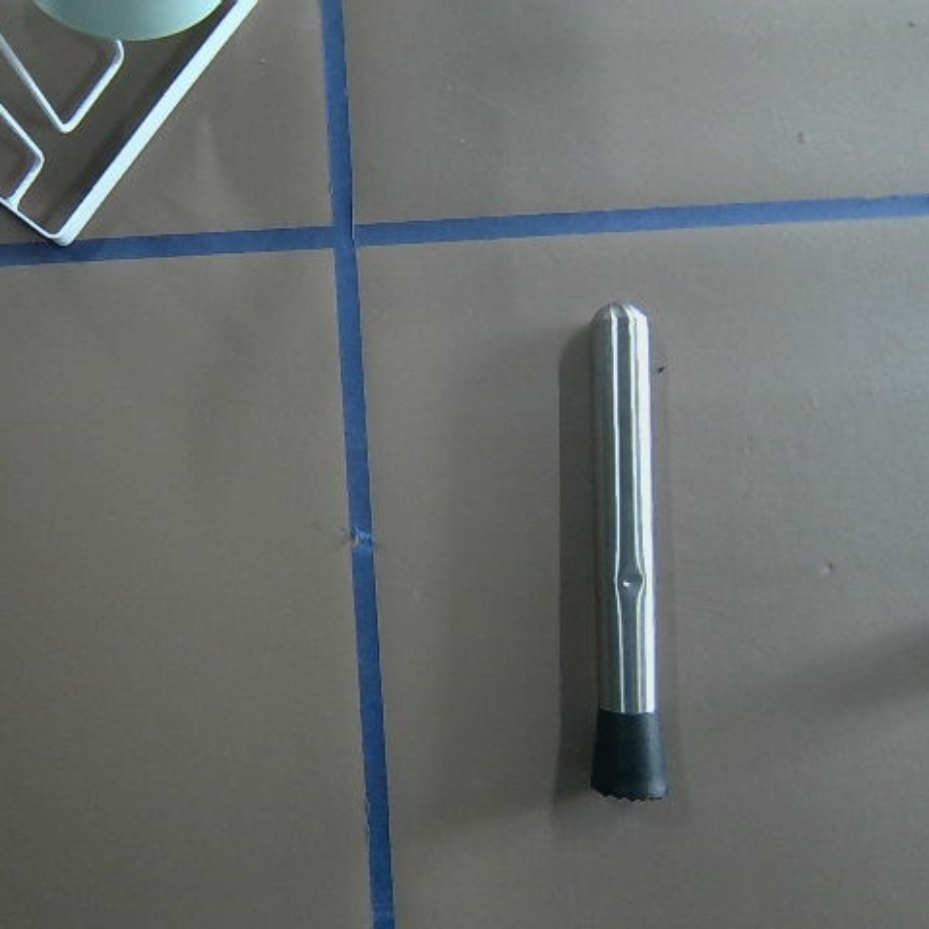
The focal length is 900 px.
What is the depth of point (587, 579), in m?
0.40
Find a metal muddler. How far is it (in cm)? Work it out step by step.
Pixel: (629, 759)
Opposite edges: (629, 304), (629, 798)
Size in the image = 798 - 304 = 494 px
True size ≈ 20.7 cm
Depth = focal length * true size / size in the image = 900 * 20.7 / 494 = 37.7 cm
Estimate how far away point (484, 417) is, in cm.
39.8
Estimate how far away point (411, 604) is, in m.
0.40
